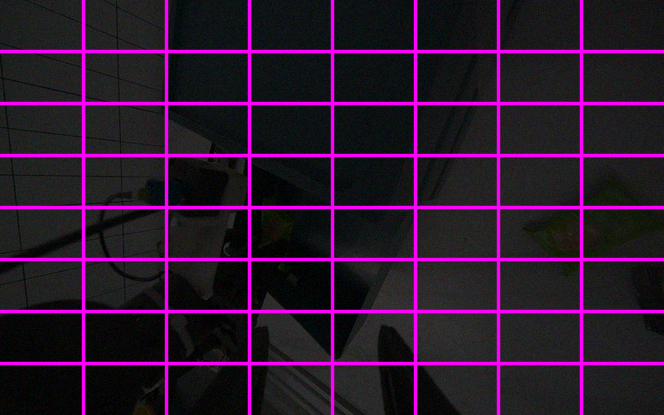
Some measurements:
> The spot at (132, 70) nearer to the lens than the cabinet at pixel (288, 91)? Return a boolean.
False
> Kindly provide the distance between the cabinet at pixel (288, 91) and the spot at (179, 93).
0.104 metres.
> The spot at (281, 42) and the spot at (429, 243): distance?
0.261 metres.
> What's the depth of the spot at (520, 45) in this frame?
0.230 metres.
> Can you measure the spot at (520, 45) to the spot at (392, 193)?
0.261 metres.
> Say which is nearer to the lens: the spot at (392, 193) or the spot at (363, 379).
The spot at (392, 193).
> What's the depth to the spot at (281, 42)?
0.112 metres.
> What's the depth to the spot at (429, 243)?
0.289 metres.
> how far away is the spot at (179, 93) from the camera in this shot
0.165 metres.
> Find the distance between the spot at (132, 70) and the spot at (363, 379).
0.786 metres.
